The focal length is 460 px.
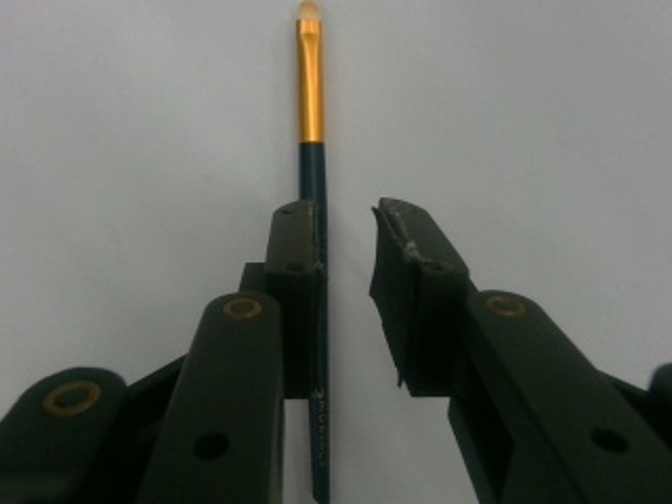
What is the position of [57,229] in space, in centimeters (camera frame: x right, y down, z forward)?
(-8.4, -0.7, 13.4)

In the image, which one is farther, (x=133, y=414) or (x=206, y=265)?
(x=206, y=265)

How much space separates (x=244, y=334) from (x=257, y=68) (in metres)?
0.096

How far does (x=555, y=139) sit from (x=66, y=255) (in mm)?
151

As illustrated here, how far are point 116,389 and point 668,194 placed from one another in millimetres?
157

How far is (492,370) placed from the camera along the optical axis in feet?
0.212

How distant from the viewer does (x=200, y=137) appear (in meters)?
0.134

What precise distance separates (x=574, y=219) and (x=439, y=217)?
0.041 m

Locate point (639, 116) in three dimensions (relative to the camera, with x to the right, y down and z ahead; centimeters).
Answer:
(9.1, -4.1, 14.0)

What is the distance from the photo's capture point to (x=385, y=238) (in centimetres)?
9.1

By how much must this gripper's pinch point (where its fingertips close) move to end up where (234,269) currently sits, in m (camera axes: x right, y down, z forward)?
(-0.034, -0.001, 0.024)

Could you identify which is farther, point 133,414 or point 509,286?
point 509,286

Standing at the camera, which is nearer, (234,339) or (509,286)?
(234,339)

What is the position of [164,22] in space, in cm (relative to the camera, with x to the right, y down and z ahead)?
(-5.1, -6.8, 13.3)

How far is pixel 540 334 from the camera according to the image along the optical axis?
0.225 ft

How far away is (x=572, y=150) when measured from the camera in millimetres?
140

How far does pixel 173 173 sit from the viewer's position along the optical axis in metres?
0.135

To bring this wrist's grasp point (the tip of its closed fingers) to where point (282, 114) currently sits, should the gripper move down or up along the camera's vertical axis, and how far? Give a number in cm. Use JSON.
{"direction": "up", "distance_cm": 4.7}

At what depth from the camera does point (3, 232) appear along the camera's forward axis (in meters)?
0.133

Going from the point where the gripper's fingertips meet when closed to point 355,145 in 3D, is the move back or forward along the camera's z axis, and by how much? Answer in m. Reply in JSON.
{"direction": "forward", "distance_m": 0.024}

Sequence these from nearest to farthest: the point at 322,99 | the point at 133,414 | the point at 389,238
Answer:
the point at 133,414
the point at 389,238
the point at 322,99

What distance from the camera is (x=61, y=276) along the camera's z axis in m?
0.134

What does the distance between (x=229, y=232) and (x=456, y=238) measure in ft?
0.223

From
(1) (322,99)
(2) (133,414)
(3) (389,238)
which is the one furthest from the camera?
(1) (322,99)

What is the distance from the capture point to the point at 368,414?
140 mm

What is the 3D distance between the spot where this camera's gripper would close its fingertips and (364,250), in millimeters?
27

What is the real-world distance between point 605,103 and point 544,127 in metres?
0.020
